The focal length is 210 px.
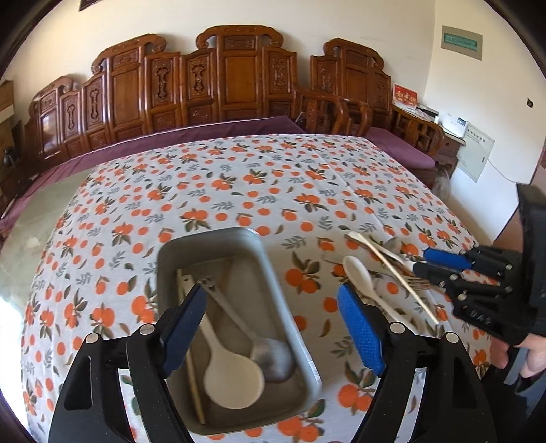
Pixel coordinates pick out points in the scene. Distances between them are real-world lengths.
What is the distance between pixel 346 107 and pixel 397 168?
350 mm

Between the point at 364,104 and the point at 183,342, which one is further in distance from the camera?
the point at 364,104

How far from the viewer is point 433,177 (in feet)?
3.396

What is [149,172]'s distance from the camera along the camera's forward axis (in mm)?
440

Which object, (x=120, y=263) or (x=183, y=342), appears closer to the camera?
(x=183, y=342)

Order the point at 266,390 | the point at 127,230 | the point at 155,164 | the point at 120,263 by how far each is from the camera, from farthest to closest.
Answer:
the point at 155,164 → the point at 127,230 → the point at 120,263 → the point at 266,390

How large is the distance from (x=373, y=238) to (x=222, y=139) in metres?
0.512

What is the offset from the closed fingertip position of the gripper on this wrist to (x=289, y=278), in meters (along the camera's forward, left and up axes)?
(0.136, -0.022, -0.026)

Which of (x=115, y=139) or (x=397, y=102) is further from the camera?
(x=397, y=102)

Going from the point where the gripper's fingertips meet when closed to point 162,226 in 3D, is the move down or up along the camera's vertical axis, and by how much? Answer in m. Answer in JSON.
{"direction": "up", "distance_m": 0.044}

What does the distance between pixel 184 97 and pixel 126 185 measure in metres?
0.882

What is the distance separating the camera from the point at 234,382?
0.510ft

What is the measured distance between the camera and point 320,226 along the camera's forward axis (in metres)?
0.338

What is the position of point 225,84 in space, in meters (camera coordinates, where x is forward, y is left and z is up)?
(0.984, 0.274, 0.861)

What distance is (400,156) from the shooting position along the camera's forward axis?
887mm

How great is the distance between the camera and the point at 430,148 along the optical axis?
3.406 feet

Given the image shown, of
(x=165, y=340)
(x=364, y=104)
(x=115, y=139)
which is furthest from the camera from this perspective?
(x=115, y=139)

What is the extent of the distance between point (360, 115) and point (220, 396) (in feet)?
3.433

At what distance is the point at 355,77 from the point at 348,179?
1.230m

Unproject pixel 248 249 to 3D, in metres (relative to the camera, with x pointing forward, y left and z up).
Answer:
(0.271, 0.032, -0.023)

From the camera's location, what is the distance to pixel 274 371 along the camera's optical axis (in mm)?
181

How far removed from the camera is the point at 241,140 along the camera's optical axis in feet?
1.920

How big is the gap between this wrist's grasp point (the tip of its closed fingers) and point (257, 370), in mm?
102

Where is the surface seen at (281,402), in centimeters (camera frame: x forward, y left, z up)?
(15.8, -0.9, -17.0)

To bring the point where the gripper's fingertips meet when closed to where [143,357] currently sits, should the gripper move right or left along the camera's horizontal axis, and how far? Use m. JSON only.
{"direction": "left", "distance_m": 0.047}

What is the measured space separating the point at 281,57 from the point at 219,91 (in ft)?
1.445

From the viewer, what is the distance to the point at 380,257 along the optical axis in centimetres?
28.8
